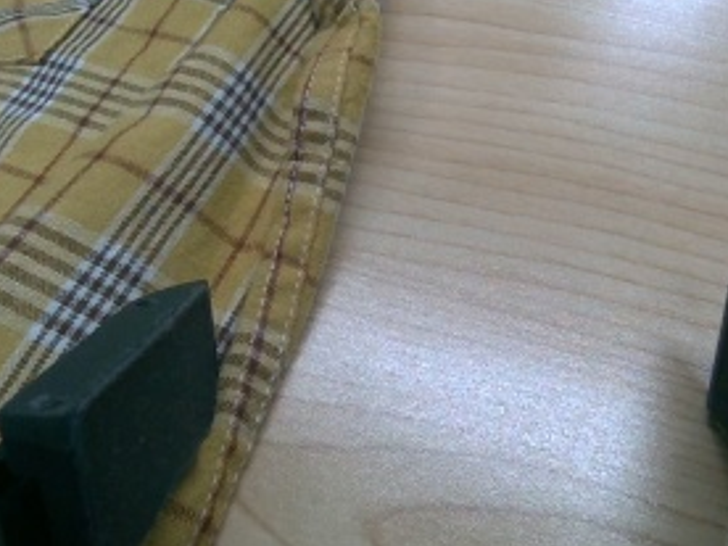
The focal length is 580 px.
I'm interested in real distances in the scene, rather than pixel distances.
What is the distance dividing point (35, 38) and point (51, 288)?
77 millimetres

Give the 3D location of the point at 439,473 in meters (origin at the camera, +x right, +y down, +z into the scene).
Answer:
(0.013, 0.034, 0.097)

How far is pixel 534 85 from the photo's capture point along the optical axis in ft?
0.441

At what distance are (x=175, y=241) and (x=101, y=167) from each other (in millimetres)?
19

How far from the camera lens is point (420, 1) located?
0.492 ft

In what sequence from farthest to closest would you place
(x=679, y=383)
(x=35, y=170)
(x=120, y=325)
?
(x=35, y=170) → (x=679, y=383) → (x=120, y=325)

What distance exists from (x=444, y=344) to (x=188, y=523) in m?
0.053

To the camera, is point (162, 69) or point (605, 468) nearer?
point (605, 468)

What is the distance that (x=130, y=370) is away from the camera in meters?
0.068

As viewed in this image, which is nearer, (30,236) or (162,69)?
(30,236)

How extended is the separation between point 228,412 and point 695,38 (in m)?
0.141

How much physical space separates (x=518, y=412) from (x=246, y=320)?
0.173 feet

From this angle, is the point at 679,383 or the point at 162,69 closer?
the point at 679,383

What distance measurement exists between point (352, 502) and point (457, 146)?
0.255 ft

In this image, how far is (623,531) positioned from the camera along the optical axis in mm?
90

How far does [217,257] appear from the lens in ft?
0.374

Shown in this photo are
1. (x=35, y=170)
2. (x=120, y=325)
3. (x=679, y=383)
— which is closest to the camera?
(x=120, y=325)

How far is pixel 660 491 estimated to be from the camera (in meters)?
0.092

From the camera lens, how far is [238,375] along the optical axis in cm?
10.4

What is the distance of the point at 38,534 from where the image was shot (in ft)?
0.205

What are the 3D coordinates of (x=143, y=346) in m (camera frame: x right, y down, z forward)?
(-0.026, 0.009, 0.072)

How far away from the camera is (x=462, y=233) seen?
0.118 meters

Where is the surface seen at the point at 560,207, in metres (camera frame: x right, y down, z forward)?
(0.042, -0.014, 0.119)
